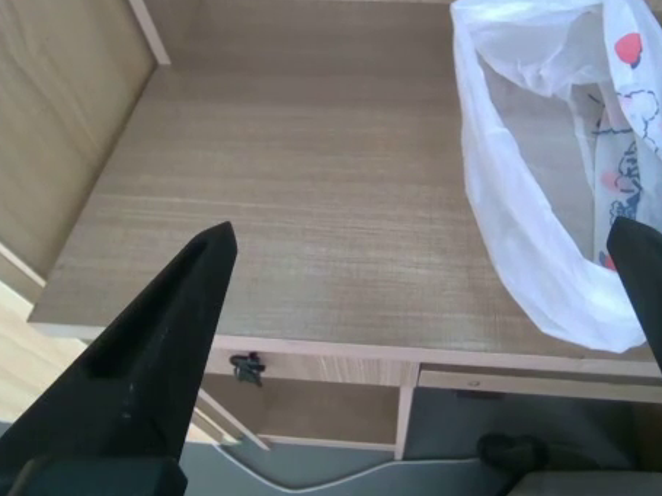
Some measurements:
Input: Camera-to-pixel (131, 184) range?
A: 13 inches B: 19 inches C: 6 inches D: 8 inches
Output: B
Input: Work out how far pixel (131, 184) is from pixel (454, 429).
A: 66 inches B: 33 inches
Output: B
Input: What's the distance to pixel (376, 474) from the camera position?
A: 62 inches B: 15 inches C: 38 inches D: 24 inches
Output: C
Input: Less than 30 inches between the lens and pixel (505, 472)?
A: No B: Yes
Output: A
